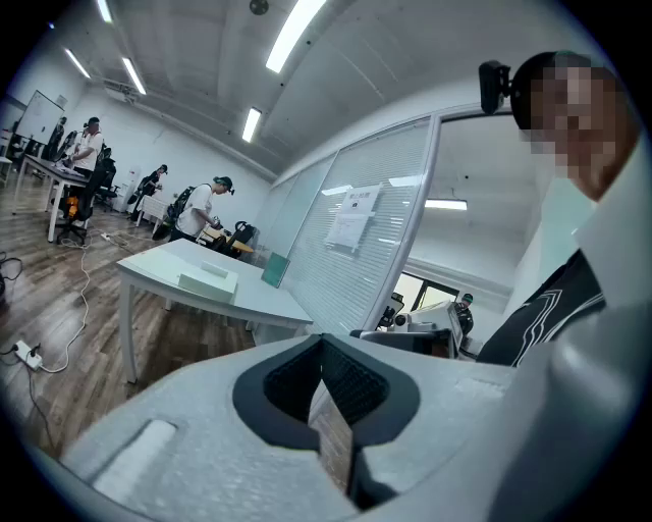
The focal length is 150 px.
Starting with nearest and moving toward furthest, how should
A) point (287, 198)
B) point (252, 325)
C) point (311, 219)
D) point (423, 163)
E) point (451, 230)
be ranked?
point (423, 163)
point (311, 219)
point (252, 325)
point (287, 198)
point (451, 230)

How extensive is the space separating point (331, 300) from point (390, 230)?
52.9cm

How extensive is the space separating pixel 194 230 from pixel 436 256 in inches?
176.32

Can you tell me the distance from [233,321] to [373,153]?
2.40m

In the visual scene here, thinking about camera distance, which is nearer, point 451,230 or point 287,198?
point 287,198

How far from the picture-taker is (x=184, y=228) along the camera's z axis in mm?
1532

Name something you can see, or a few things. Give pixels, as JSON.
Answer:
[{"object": "flat pale box", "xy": [209, 280]}]

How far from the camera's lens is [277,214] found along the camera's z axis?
2626 mm

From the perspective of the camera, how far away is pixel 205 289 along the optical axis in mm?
561

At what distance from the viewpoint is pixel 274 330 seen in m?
1.34

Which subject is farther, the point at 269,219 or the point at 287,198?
the point at 269,219

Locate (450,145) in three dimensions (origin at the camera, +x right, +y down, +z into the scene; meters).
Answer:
(1.833, -1.658, 1.543)

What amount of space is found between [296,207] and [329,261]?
48.49 inches

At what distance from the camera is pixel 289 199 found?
2.41 meters

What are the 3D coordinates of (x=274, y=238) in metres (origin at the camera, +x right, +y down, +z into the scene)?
(-0.747, -0.324, 2.248)

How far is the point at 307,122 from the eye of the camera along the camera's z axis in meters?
2.81

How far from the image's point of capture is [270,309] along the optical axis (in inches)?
31.02

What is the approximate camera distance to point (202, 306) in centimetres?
56.3
